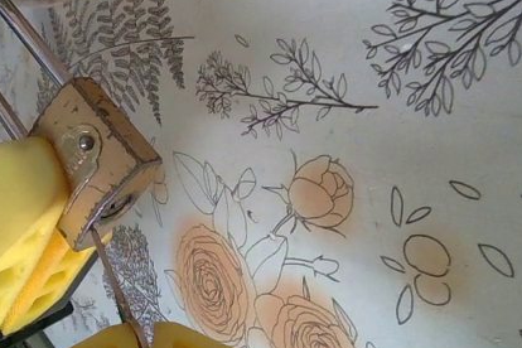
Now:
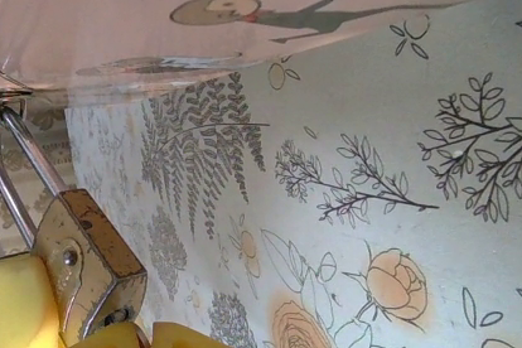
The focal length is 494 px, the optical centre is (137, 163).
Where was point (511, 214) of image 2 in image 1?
[454, 106]
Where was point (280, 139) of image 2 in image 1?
[206, 51]
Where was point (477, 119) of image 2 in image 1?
[432, 8]
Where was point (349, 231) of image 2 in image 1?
[275, 142]
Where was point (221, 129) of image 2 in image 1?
[136, 47]
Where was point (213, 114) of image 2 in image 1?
[129, 31]
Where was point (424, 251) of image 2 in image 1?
[355, 154]
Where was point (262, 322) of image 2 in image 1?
[166, 250]
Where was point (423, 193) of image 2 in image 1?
[362, 94]
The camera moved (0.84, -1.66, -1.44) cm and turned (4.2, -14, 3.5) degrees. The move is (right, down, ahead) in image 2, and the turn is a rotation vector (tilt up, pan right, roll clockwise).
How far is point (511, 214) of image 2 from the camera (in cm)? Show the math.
Match in image 1: (454, 106)
Lens distortion: too large to triangulate
Estimated depth ~ 8.2 cm
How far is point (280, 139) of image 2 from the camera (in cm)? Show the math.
Match in image 1: (206, 51)
Lens distortion: small
Corrected for the turn = (206, 51) rotated by (-4.2, 14, -3.5) degrees = (328, 75)
Disparity in y = 75 - 139 = -64 px
Pixels from centre = 75 - 163 = -88 px
Depth = (focal length * move down - pixels from centre * move ahead) / disparity = (494 * (-1.66) - (-88) * (-1.44)) / (-64) = (-820.04 - 126.72) / (-64) = -946.76 / (-64) = 14.8 cm
